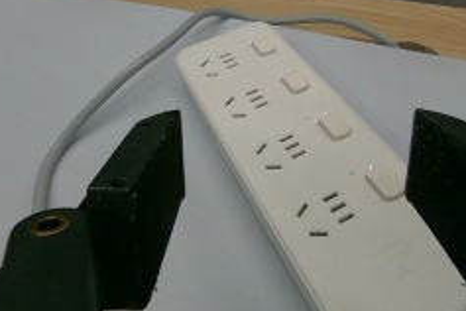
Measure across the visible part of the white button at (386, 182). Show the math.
Actual size ≈ 1.8 cm
Endpoints: (370, 166), (399, 196)
Apparent size = √((399 - 370)² + (196 - 166)²) = 42 px
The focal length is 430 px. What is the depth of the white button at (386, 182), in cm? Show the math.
Distance = focal length · actual size / apparent size = 430 · 1.8 / 42 = 18.4 cm
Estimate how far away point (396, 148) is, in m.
0.244
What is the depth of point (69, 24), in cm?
39.5
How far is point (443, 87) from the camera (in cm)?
27.4
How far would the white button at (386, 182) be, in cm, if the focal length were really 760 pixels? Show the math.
Distance = focal length · actual size / apparent size = 760 · 1.8 / 42 = 32.6 cm
